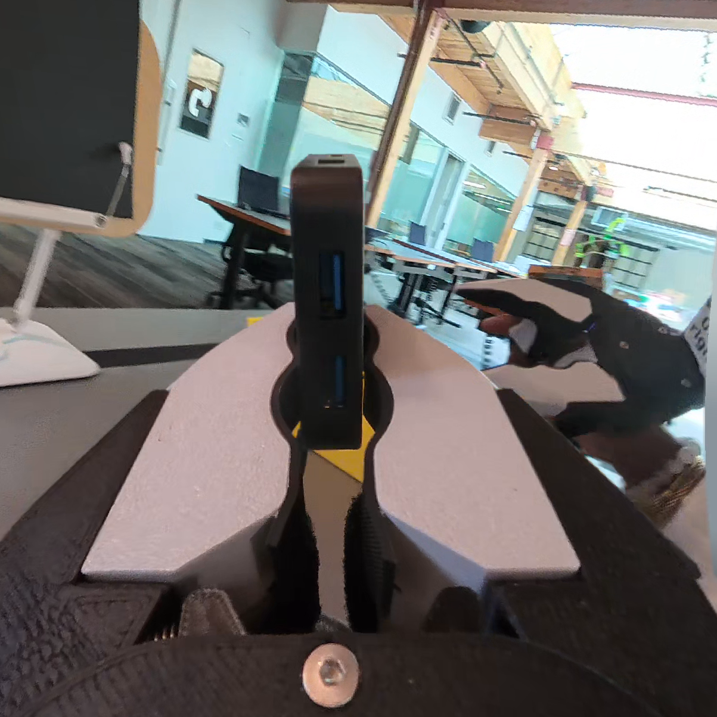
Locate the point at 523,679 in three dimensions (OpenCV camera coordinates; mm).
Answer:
(17, 33, 51)

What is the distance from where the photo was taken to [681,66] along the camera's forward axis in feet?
14.92

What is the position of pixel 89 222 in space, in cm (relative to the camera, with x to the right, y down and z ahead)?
(-27.0, -13.7, 46.3)

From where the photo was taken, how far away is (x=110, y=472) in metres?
0.08

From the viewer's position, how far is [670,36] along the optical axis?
4.24 m

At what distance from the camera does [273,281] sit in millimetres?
3231

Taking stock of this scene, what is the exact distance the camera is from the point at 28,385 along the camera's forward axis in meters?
0.45

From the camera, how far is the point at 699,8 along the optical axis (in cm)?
343.2

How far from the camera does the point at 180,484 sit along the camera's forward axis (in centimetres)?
7.4

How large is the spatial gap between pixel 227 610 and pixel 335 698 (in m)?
0.02

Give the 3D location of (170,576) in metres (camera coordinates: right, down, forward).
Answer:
(-0.025, 0.028, 0.062)

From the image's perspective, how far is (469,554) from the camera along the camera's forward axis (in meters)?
0.07

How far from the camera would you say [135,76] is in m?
0.49
